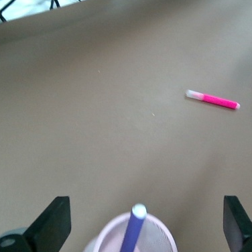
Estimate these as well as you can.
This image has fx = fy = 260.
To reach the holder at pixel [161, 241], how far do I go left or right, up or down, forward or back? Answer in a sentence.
You'd move 8 mm right, 111 mm down and 129 mm forward.
